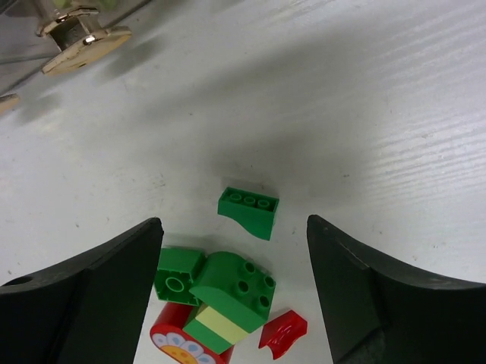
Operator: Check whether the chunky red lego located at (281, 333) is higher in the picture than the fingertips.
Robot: No.
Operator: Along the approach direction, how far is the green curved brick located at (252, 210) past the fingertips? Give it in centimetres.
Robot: In the pointing direction, the distance still to close between the jaws and the green curved brick located at (252, 210) is 1.2 cm.
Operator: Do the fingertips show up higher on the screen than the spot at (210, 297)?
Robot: Yes.
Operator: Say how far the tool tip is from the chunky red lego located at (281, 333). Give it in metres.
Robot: Measured at the fingertips, my distance to the chunky red lego located at (281, 333) is 0.111 m.
